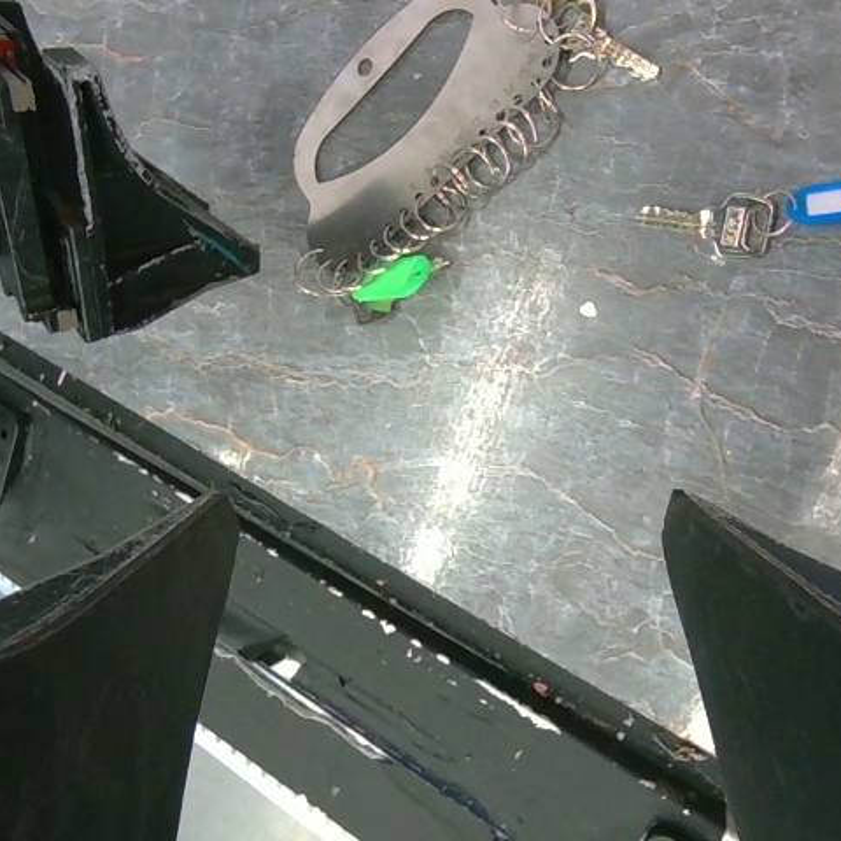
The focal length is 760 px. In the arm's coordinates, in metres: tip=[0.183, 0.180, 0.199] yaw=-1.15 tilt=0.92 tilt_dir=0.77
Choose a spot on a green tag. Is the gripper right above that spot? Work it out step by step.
Green tag: at (396, 279)
Where the gripper would land: (629, 446)
Offset right in the image: about -0.100 m
Offset up in the image: about 0.074 m
Image right, in the arm's axes = (cos(yaw), sin(yaw)) = (cos(-1.15), sin(-1.15)) = (0.408, -0.913)
Image up, in the arm's axes = (-sin(yaw), cos(yaw)) = (0.913, 0.408)
Move = offset right * image right + offset up * image up = -0.100 * (0.408, -0.913) + 0.074 * (0.913, 0.408) = (0.027, 0.121) m
Target = tip + move = (0.183, 0.180) + (0.027, 0.121) = (0.210, 0.301) m
Length of the move = sqrt(0.027^2 + 0.121^2) = 0.124 m
Lined up (within 0.02 m)? 0.124 >= 0.02, so no
